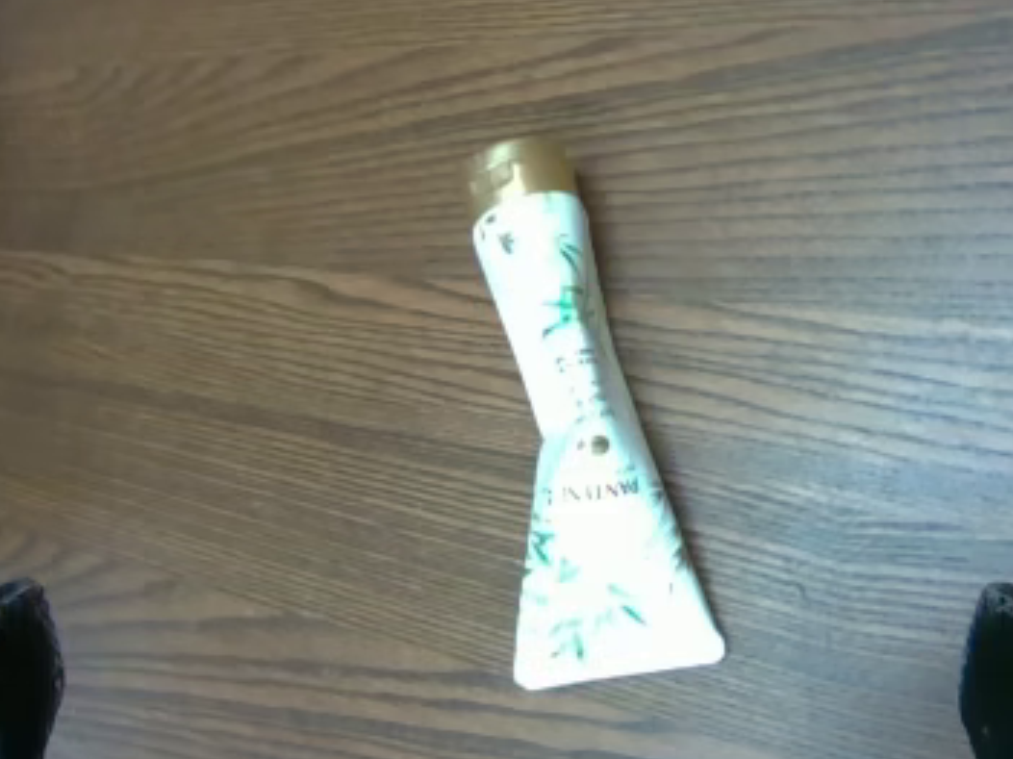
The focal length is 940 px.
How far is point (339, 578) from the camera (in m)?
0.428
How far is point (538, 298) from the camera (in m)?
0.368
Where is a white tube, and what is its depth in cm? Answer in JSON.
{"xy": [613, 601], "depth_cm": 34.0}
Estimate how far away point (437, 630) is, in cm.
40.2
